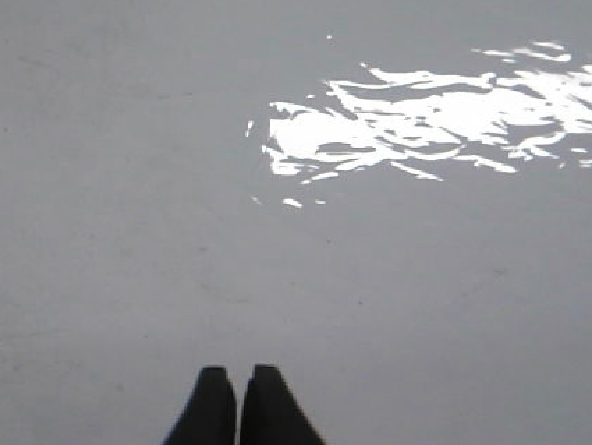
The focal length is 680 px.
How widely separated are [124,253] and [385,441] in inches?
3.71

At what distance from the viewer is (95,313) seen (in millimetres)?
204

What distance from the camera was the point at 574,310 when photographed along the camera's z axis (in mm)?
206

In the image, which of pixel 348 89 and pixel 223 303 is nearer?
pixel 223 303

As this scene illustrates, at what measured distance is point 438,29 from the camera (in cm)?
23.5

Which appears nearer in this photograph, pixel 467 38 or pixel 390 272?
pixel 390 272

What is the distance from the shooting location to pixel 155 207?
214mm

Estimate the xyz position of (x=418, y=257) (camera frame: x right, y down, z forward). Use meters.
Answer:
(0.037, 0.010, 0.211)

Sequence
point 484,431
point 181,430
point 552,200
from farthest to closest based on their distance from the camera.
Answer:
1. point 552,200
2. point 484,431
3. point 181,430

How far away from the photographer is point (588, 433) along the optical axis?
0.20 meters

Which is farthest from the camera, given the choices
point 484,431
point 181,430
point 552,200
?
point 552,200

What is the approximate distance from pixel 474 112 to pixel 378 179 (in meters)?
0.04

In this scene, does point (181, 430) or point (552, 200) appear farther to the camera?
point (552, 200)

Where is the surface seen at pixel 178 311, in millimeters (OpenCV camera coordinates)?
(-35, 27, 205)

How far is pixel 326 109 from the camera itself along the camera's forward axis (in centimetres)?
22.6

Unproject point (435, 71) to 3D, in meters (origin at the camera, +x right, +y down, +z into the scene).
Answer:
(0.045, -0.049, 0.230)

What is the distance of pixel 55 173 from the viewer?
0.711 ft

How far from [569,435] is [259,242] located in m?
0.10

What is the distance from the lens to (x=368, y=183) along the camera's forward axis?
21.8 cm

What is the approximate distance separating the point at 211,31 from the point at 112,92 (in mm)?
40

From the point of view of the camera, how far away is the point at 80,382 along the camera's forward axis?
0.647 ft

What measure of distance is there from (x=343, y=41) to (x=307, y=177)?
1.98 inches

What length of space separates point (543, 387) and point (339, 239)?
70 mm
